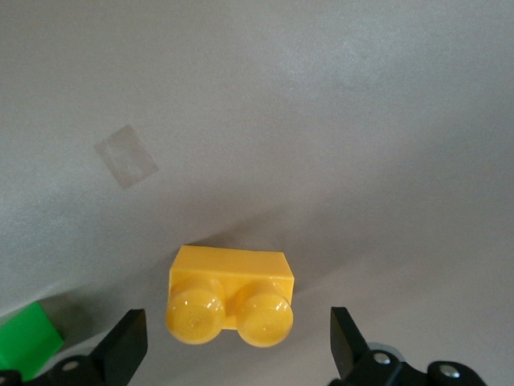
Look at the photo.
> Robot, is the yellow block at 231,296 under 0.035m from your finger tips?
Yes
